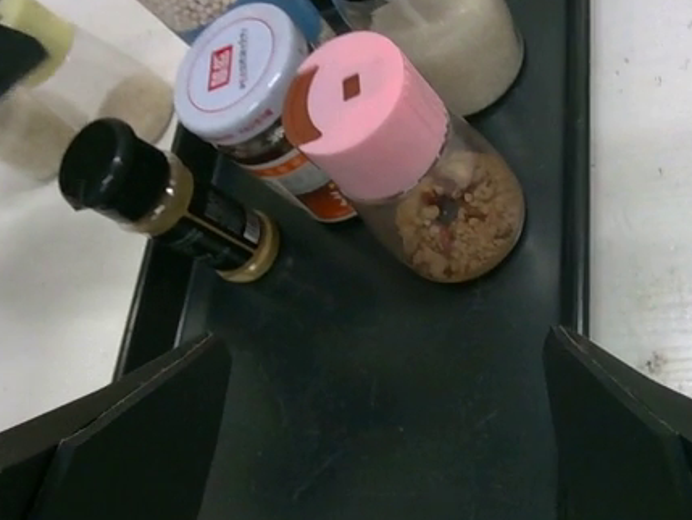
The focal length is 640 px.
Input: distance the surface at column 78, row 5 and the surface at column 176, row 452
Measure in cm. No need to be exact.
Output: Roughly 56 centimetres.
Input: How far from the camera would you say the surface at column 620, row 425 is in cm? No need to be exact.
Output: It's about 9 centimetres away.
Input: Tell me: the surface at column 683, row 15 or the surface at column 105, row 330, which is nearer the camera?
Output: The surface at column 683, row 15 is closer to the camera.
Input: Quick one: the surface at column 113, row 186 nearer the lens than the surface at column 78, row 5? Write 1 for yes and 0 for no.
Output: 1
